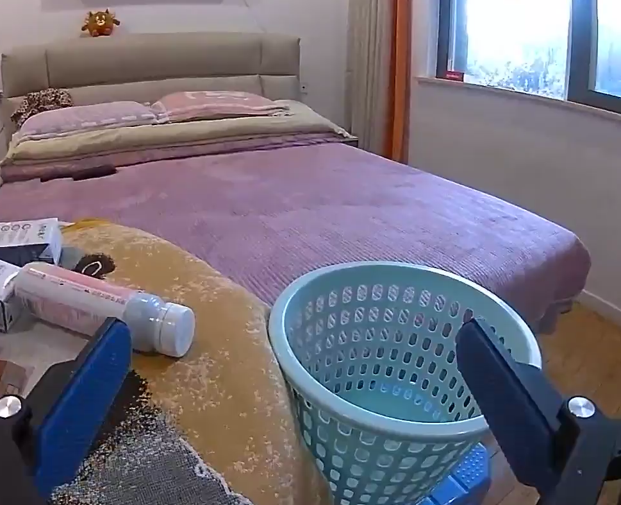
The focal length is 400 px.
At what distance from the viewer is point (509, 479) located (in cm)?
85.1

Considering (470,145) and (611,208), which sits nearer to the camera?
(611,208)

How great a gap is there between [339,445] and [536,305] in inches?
37.14

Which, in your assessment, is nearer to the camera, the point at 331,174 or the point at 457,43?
the point at 331,174

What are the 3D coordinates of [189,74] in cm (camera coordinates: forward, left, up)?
(210.2, 72.1, 105.0)

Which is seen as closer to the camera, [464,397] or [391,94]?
[464,397]

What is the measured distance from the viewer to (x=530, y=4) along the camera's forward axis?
158.0cm

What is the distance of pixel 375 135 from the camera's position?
8.554ft

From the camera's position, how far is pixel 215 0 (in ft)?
7.011

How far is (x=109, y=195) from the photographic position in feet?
3.878

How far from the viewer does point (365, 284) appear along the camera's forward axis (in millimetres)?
480

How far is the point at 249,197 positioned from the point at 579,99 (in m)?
1.648

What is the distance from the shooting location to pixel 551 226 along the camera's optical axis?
1.099m

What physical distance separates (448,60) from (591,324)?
1762mm

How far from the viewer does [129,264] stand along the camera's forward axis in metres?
0.394

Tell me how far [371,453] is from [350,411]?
0.059m

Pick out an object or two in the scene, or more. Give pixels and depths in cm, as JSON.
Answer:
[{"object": "purple bed", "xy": [300, 216], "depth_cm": 108.4}, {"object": "teal basket", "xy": [396, 364], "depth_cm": 51.9}, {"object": "pink bottle", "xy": [107, 299], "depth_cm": 27.0}]

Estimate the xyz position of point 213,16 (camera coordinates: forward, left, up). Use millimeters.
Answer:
(2181, 630, 1520)
